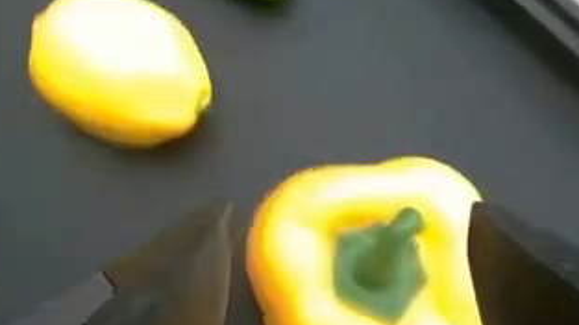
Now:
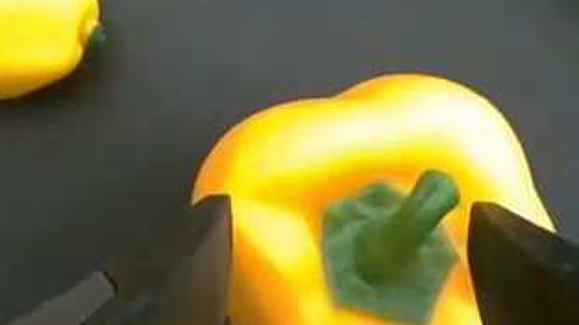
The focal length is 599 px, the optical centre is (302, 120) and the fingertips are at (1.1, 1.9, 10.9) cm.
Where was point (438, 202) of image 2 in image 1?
[408, 227]
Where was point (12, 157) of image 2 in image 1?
[135, 193]
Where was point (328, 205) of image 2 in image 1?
[341, 234]
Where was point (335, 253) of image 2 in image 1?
[342, 268]
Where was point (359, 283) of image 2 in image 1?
[362, 293]
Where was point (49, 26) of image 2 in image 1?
[178, 98]
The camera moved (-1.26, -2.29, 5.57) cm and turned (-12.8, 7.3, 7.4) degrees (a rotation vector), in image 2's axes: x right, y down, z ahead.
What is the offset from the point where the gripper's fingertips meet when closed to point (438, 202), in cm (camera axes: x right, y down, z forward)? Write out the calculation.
In image 1: (408, 227)
Lens distortion: small
Without the rotation = (408, 227) rotated by (12.8, -7.3, -7.4) degrees = (334, 82)
Disparity in y = 82 − 202 = -120 px
Pixels from centre = 82 − 120 = -38 px
Depth = (focal length × move down − pixels from centre × move ahead) / disparity = (599 × (-2.29) − (-38) × 5.57) / (-120) = (-1371.71 − (-211.66)) / (-120) = -1160.05 / (-120) = 9.7 cm
Right of the camera = (x − centre x) × depth / focal length = (438 − 302) × 9.7 / 599 = 2.2 cm
Down from the camera = (y − centre y) × depth / focal length = (202 − 120) × 9.7 / 599 = 1.3 cm
From the fingertips = (right, down, depth) − fingertips = (2.2, 1.3, 9.7) − (1.1, 1.9, 10.9) = (1.1, -0.6, -1.2) cm
Is that point where the fingertips would close? yes
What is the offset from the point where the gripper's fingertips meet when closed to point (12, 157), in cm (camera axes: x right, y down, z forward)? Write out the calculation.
In image 1: (135, 193)
Lens distortion: small
Without the rotation = (135, 193) rotated by (12.8, -7.3, -7.4) degrees = (53, 86)
Disparity in y = 86 − 157 = -71 px
Pixels from centre = 86 − 120 = -34 px
Depth = (focal length × move down − pixels from centre × move ahead) / disparity = (599 × (-2.29) − (-34) × 5.57) / (-71) = (-1371.71 − (-189.38)) / (-71) = -1182.33 / (-71) = 16.7 cm
Right of the camera = (x − centre x) × depth / focal length = (12 − 302) × 16.7 / 599 = -8.1 cm
Down from the camera = (y − centre y) × depth / focal length = (157 − 120) × 16.7 / 599 = 1.0 cm
From the fingertips = (right, down, depth) − fingertips = (-8.1, 1.0, 16.7) − (1.1, 1.9, 10.9) = (-9.2, -0.9, 5.8) cm
Is that point where the fingertips would close? no
